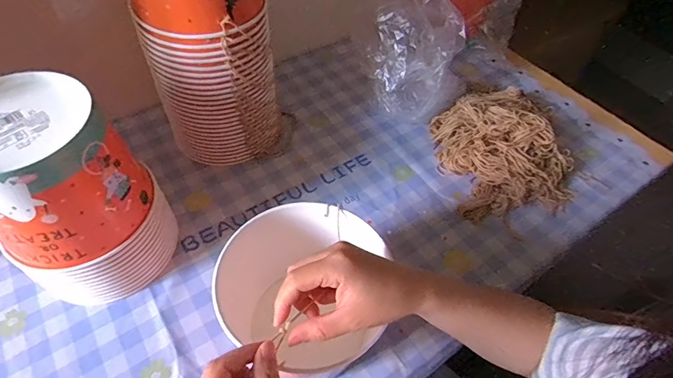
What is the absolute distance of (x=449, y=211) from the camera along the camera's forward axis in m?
0.578

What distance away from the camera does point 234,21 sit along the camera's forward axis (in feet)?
1.476

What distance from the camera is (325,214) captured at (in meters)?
0.418

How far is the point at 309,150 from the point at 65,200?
0.358 meters

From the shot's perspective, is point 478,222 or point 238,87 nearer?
point 238,87

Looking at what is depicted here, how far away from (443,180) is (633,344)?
0.331 m

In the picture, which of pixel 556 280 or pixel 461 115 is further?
pixel 461 115

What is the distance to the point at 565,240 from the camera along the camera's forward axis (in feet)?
1.887

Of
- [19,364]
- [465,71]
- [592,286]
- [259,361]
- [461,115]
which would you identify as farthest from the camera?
[465,71]

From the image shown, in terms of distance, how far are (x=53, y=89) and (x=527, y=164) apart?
23.65 inches

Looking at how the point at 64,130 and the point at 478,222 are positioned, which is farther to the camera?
the point at 478,222

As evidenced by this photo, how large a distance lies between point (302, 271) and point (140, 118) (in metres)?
0.511

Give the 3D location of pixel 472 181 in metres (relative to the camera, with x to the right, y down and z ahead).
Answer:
(0.212, -0.011, 0.610)

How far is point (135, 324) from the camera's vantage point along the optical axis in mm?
459

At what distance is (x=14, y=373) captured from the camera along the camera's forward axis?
0.423 m

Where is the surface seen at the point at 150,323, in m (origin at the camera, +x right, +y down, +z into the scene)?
(-0.217, 0.158, 0.459)

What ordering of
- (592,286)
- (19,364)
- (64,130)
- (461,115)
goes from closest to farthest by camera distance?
(64,130) < (19,364) < (592,286) < (461,115)

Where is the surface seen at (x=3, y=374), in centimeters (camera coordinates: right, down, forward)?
(-35.8, 19.9, 42.3)

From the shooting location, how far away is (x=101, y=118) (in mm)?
382

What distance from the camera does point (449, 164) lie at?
2.049 feet

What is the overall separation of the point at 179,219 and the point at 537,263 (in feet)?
1.641

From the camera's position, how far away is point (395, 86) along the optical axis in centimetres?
60.1

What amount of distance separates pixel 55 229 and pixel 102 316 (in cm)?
15.1
